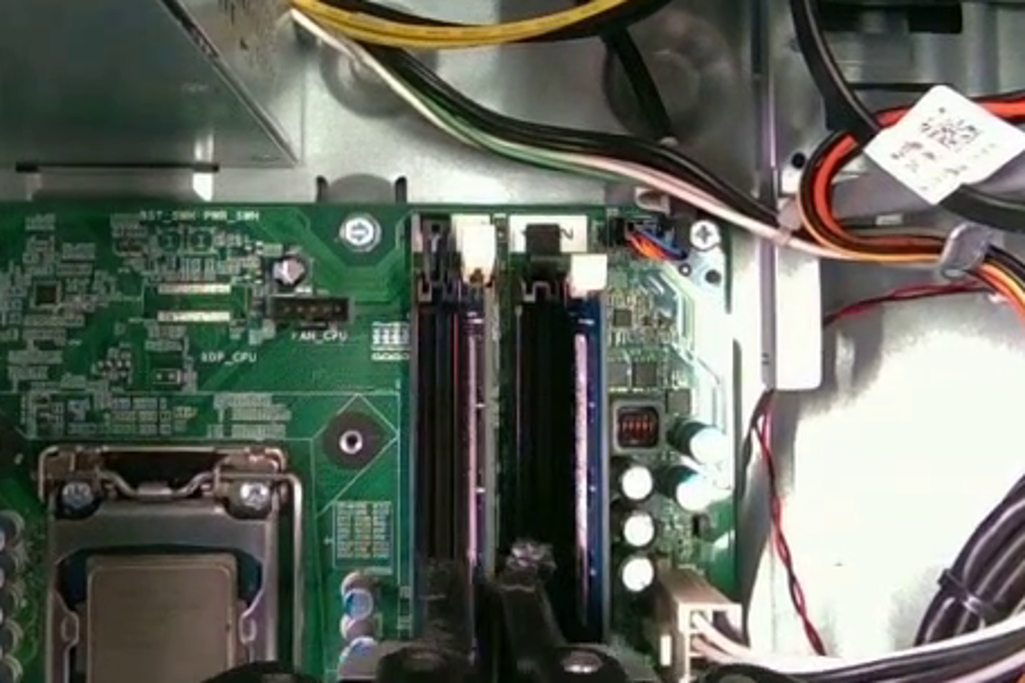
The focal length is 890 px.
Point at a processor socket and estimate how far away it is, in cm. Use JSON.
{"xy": [156, 616], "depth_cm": 17.6}
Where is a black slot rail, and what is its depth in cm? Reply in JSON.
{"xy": [450, 423], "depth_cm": 17.8}
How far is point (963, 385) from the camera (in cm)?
20.6
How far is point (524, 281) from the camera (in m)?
0.175
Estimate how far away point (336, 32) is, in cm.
17.4
